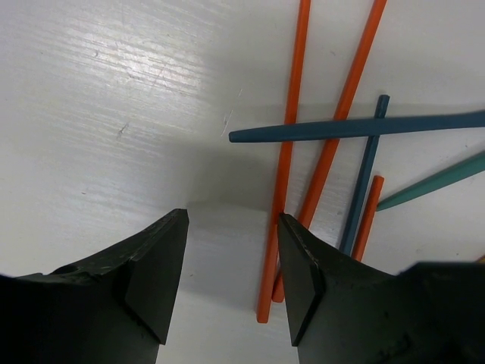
Question: If you covered the half of the photo that doesn't show the orange chopstick at (322, 170), which half would stay visible, left or right?
Answer: right

Question: If I push the dark teal chopstick at (349, 233) from its right side, will it move away from the centre or toward the centre of the photo?
Answer: toward the centre

Question: If the right side of the image is trimmed away right up to the gripper, is the orange chopstick at (322, 170) removed?
Answer: yes

